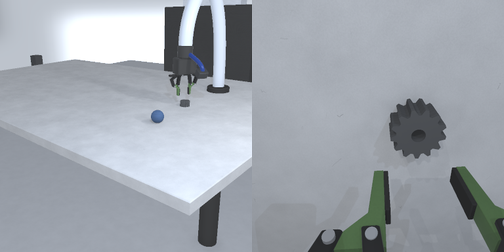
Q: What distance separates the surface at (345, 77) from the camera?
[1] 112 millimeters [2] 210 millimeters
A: 1
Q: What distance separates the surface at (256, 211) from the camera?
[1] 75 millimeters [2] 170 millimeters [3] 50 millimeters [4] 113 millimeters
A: 2
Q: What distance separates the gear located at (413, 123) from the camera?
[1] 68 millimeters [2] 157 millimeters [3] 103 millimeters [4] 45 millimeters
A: 3
